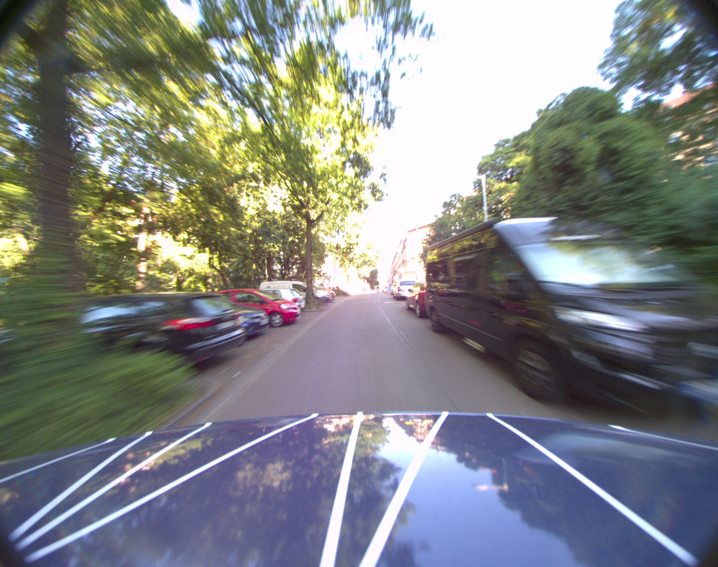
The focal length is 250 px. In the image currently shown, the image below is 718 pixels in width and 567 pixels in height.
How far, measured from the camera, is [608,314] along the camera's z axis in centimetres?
259

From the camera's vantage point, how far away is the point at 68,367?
8.53ft

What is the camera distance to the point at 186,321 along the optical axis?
415cm

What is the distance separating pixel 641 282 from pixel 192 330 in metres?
6.59

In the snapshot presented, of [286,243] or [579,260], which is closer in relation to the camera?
[579,260]

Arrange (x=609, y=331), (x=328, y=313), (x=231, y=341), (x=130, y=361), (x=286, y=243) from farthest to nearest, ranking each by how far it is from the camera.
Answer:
(x=286, y=243) > (x=328, y=313) > (x=231, y=341) > (x=130, y=361) > (x=609, y=331)

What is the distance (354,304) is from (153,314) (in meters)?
14.1

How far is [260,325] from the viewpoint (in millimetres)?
7358

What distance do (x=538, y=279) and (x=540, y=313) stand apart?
791 millimetres

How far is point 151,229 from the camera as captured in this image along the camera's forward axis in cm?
1338

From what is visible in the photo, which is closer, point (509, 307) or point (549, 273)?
point (509, 307)

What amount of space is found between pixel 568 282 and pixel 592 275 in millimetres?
286

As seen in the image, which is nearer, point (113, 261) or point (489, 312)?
point (489, 312)

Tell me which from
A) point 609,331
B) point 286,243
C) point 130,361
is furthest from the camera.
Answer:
point 286,243

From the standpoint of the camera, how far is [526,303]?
3074 mm

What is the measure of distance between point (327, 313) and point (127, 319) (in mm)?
9750

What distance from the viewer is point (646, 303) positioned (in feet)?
9.13

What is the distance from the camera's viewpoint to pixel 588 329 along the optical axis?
2.55m

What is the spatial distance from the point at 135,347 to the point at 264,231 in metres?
21.1

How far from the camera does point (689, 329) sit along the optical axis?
2.35 m

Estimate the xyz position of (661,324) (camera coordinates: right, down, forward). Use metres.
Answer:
(2.85, 0.36, 2.39)

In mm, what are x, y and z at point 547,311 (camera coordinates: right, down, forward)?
(2123, 289, 2856)

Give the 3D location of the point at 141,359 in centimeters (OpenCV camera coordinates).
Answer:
(-342, 114, 393)
